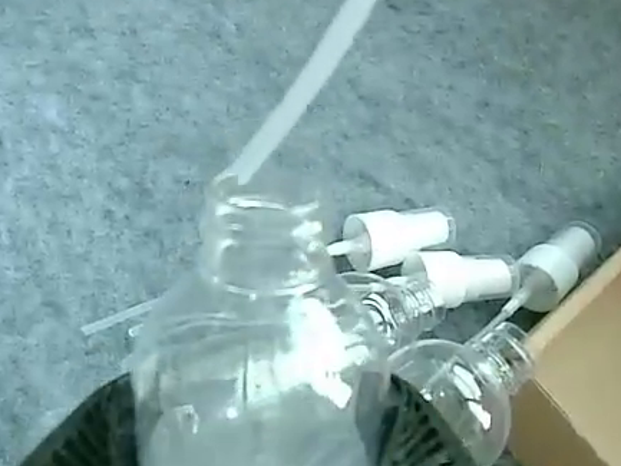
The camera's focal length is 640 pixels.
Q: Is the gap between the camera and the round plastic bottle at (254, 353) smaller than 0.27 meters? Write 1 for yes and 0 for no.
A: 1
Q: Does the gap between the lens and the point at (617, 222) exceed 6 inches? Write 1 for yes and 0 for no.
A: 1
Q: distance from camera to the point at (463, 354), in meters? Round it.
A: 0.19 meters
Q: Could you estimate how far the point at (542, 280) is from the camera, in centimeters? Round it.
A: 25 centimeters
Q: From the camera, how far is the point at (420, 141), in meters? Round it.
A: 0.30 meters
